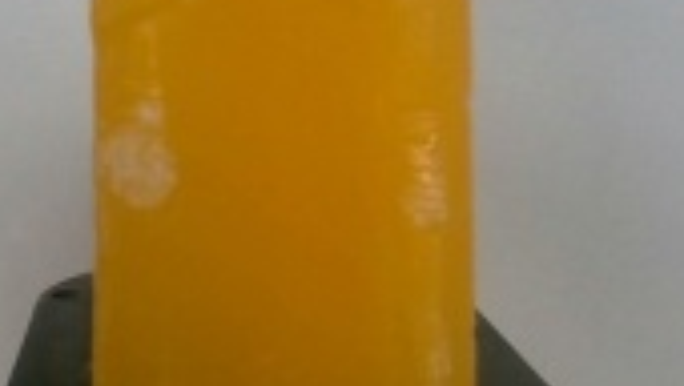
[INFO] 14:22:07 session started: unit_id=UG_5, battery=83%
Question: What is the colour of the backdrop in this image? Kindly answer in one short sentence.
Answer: The backdrop is a plain light grey.

Question: Work out which of pixel (x=541, y=307) and pixel (x=364, y=158) is closer to the camera.
Answer: pixel (x=364, y=158)

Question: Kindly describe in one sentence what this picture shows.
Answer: The picture shows a blurry close-up of an upright, orange-yellow block-like object with pale glossy highlights, with dark shapes partly visible behind its lower edges and a plain grey background.

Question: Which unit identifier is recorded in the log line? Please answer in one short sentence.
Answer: The recorded unit identifier is UG_5.

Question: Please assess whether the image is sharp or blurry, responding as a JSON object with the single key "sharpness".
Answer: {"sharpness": "blurry"}

Question: The orange bar near (x=283, y=295) — depth? (Unit: cm)
Answer: 6.6

